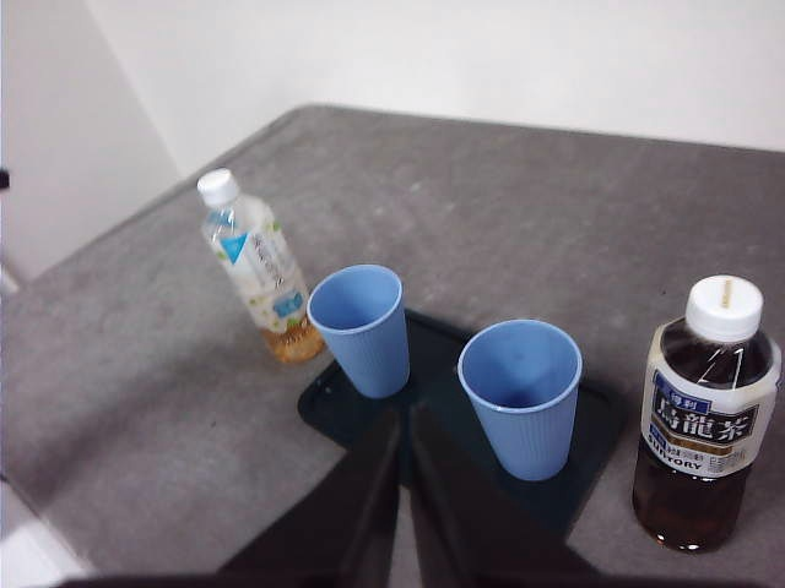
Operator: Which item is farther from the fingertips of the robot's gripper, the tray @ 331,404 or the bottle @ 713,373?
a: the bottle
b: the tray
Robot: b
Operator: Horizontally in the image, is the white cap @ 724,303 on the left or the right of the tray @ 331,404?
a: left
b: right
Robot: b
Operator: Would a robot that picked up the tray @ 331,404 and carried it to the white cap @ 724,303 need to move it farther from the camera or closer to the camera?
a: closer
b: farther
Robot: a
